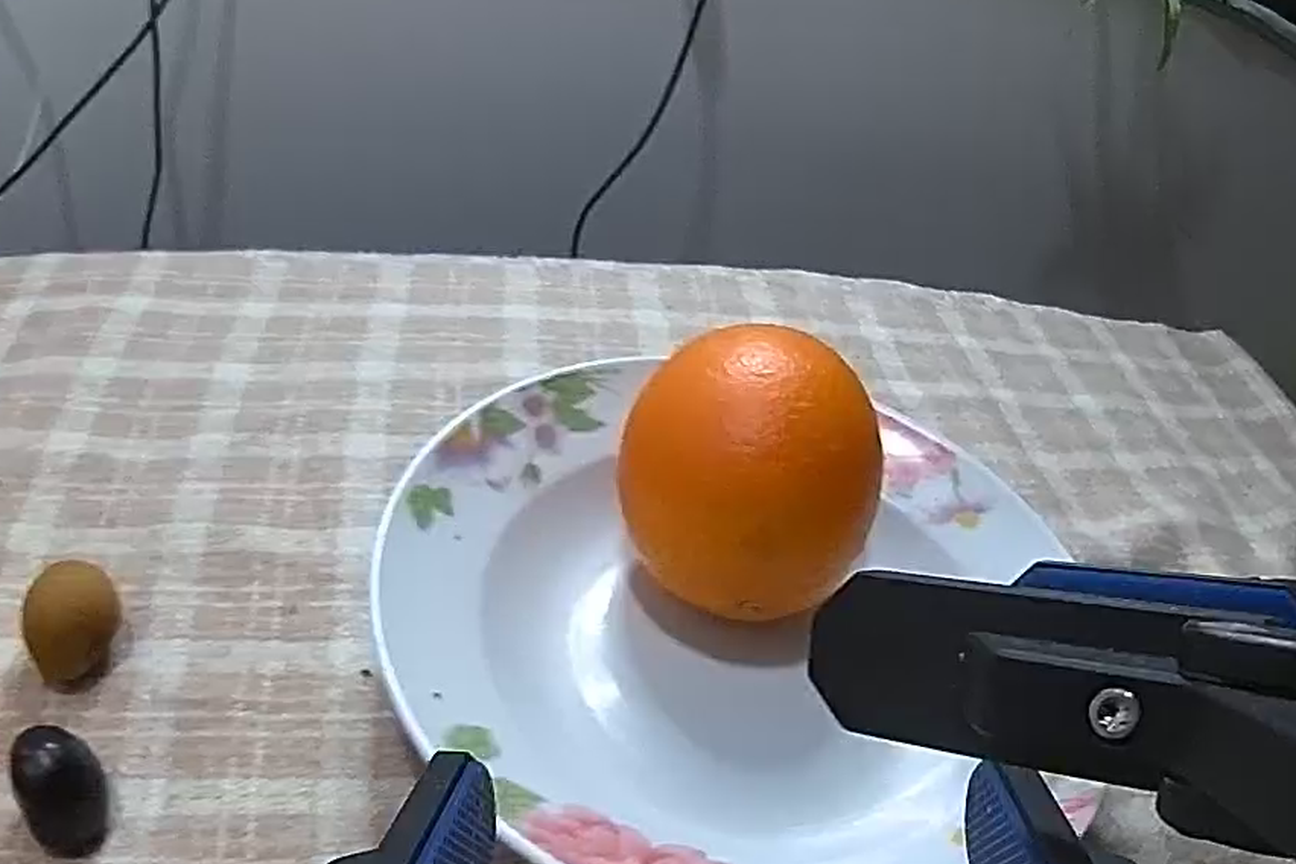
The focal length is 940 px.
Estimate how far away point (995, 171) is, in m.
0.556
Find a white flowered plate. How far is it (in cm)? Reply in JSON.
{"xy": [507, 641], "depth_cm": 20.6}
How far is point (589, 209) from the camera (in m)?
0.506
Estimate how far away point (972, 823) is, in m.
0.116
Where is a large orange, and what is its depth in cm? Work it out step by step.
Pixel: (750, 472)
Edges: (704, 614), (793, 328)
Span in the image = sqrt((793 - 704)^2 + (614 - 328)^2) = 300 px
Real span: about 7.1 cm
Distance from the camera = focal length * real span / span in the image = 940 * 7.1 / 300 = 22.2 cm
